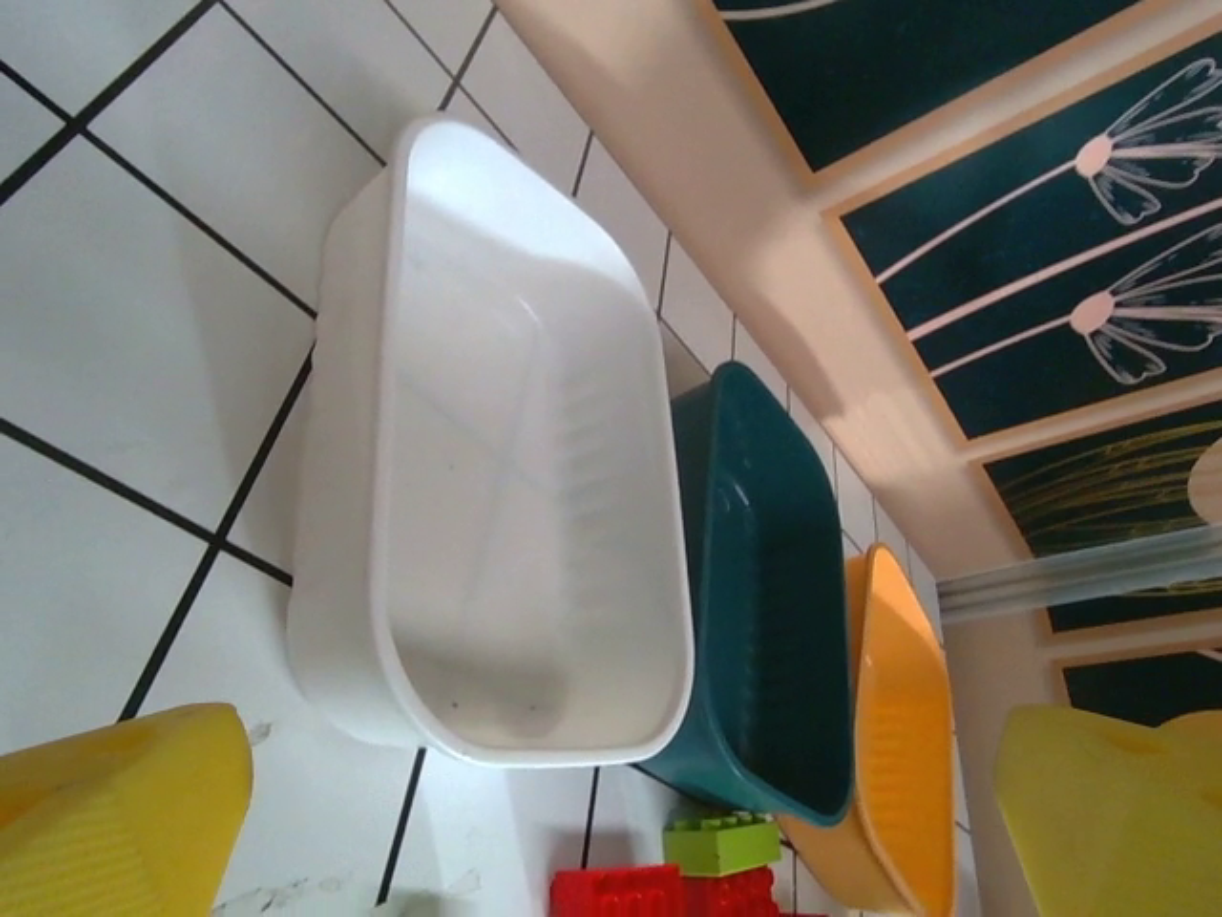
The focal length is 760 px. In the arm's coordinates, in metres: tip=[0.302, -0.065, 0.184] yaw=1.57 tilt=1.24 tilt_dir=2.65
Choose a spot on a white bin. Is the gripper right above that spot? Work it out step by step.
White bin: at (489, 612)
Spot straight below the gripper: (50, 814)
Gap right in the picture ≈ 0.136 m
Gap up in the picture ≈ 0.088 m
Picture right, in the arm's axes = (cos(yaw), sin(yaw)) = (cos(1.57), sin(1.57)) = (0.001, 1.000)
Picture up, in the arm's axes = (-sin(yaw), cos(yaw)) = (-1.000, 0.001)
Move = gap right * picture right + gap up * picture up = 0.136 * (0.001, 1.000) + 0.088 * (-1.000, 0.001) = (-0.088, 0.136) m
New position = tip + move = (0.302, -0.065) + (-0.088, 0.136) = (0.214, 0.071) m
Distance to move = sqrt((-0.088)^2 + 0.136^2) = 0.162 m
Lined up (within 0.02 m)? 0.162 >= 0.02, so no
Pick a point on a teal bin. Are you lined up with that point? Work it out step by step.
Teal bin: at (760, 744)
Spot straight below the gripper: (50, 814)
Gap right in the picture ≈ 0.350 m
Gap up in the picture ≈ 0.063 m
Picture right, in the arm's axes = (cos(yaw), sin(yaw)) = (cos(1.57), sin(1.57)) = (0.001, 1.000)
Picture up, in the arm's axes = (-sin(yaw), cos(yaw)) = (-1.000, 0.001)
Move = gap right * picture right + gap up * picture up = 0.350 * (0.001, 1.000) + 0.063 * (-1.000, 0.001) = (-0.063, 0.350) m
New position = tip + move = (0.302, -0.065) + (-0.063, 0.350) = (0.239, 0.285) m
Distance to move = sqrt((-0.063)^2 + 0.350^2) = 0.356 m
Lined up (within 0.02 m)? 0.356 >= 0.02, so no
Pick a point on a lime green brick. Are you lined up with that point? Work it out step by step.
Lime green brick: at (711, 849)
Spot straight below the gripper: (50, 814)
Gap right in the picture ≈ 0.267 m
Gap up in the picture ≈ 0.003 m
Picture right, in the arm's axes = (cos(yaw), sin(yaw)) = (cos(1.57), sin(1.57)) = (0.001, 1.000)
Picture up, in the arm's axes = (-sin(yaw), cos(yaw)) = (-1.000, 0.001)
Move = gap right * picture right + gap up * picture up = 0.267 * (0.001, 1.000) + 0.003 * (-1.000, 0.001) = (-0.003, 0.267) m
New position = tip + move = (0.302, -0.065) + (-0.003, 0.267) = (0.299, 0.202) m
Distance to move = sqrt((-0.003)^2 + 0.267^2) = 0.267 m
Lined up (within 0.02 m)? 0.267 >= 0.02, so no
